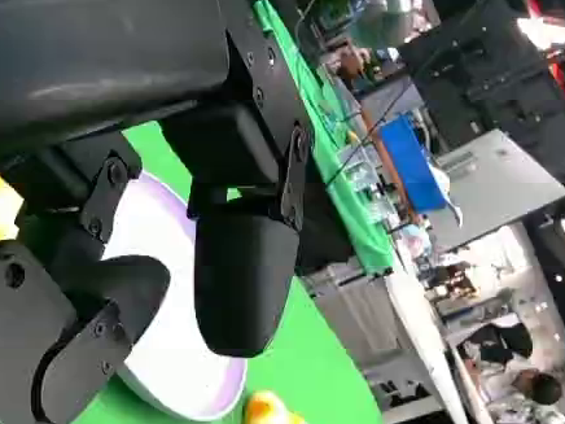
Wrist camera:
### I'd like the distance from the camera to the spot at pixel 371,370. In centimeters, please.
The spot at pixel 371,370 sits about 138.1 centimeters away.

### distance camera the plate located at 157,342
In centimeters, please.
Roughly 35.9 centimeters.

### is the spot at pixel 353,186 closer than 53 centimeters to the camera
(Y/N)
N

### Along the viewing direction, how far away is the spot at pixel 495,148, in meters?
Around 1.754 meters.

